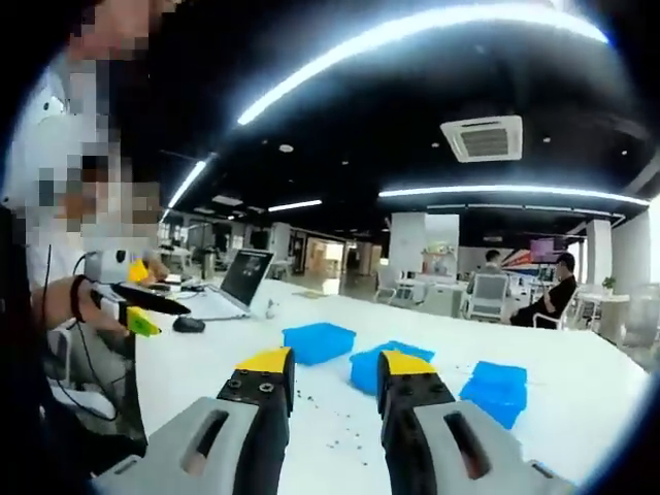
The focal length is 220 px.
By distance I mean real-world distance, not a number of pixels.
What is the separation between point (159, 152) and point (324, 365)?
4.725 meters

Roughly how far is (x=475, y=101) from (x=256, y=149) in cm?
317.5

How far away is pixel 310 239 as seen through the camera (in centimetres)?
500.4

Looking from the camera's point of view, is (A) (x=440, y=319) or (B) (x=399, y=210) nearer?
(A) (x=440, y=319)

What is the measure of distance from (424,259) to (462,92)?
3.143 meters

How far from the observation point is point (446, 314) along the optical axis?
110.76 inches

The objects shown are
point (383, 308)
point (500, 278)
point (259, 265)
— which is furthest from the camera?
point (500, 278)

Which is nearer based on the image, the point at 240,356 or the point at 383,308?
the point at 240,356

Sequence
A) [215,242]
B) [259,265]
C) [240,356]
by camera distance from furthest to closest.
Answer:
[215,242] > [259,265] > [240,356]

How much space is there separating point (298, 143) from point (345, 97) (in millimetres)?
1250

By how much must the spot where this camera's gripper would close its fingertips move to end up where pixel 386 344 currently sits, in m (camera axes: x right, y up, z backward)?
(0.111, -0.170, -0.341)

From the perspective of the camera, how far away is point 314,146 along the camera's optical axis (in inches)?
118.77

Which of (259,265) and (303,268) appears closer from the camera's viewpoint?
(259,265)

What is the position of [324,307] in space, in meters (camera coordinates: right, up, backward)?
(-0.048, -0.285, -1.033)

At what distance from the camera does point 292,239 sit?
5.006 metres

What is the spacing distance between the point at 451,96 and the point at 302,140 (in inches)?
82.98

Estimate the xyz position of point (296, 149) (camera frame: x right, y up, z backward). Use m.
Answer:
(-0.587, 1.561, -3.120)

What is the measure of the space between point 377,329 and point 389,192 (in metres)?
3.880

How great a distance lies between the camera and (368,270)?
4.844 meters

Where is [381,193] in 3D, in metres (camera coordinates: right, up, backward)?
(0.970, 1.155, -4.356)

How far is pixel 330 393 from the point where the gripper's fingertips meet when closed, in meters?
0.282

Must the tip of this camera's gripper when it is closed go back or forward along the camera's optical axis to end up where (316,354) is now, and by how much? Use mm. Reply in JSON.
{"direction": "forward", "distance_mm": 305}

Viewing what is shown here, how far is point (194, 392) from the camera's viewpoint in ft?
0.781

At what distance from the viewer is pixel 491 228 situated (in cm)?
412.0

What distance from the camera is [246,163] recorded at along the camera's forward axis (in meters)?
3.653

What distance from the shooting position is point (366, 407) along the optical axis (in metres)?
0.286

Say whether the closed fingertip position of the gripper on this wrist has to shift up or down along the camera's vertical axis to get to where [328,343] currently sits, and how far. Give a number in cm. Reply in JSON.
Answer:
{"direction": "down", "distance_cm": 15.9}
